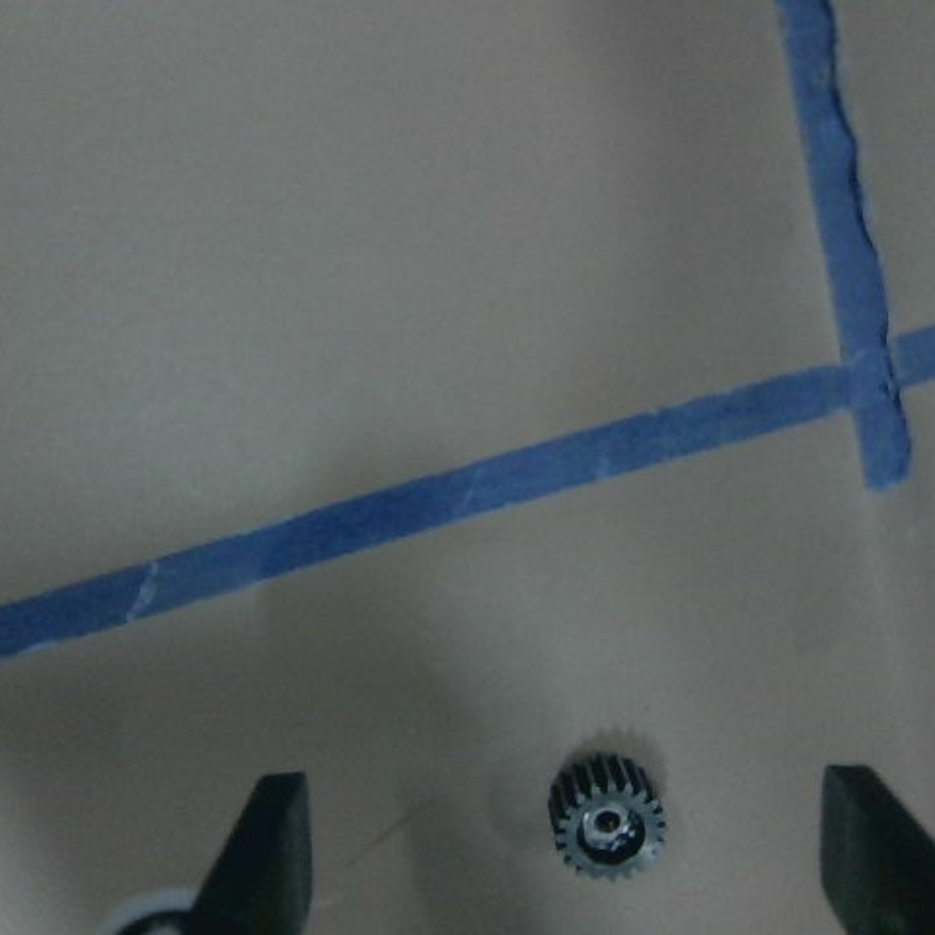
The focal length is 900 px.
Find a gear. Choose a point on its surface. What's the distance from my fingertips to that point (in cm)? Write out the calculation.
Where the fingertips would meet: at (560, 795), depth: about 16.0 cm
Gear: at (608, 822), depth: about 17.8 cm
Ahead = object depth - fingertip depth = 17.8 - 16.0 = 1.8 cm
Right of the fingertips: about 1.1 cm
Down from the fingertips: about 1.2 cm
Straight-line distance = sqrt(ahead^2 + right^2 + down^2) = sqrt(1.8^2 + 1.1^2 + 1.2^2) = 2.4 cm
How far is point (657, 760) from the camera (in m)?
0.180
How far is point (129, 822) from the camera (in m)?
0.176
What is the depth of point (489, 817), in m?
0.181
